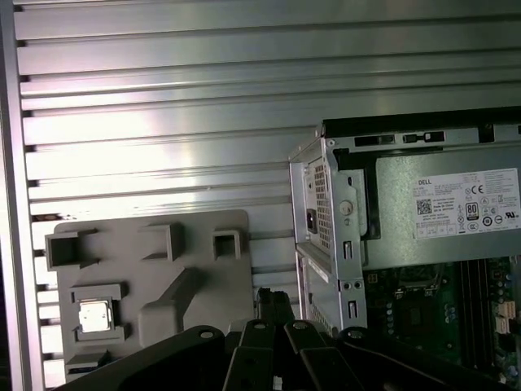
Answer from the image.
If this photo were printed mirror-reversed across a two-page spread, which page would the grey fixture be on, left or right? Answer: Right.
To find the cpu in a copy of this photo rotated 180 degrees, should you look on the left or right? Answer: Right.
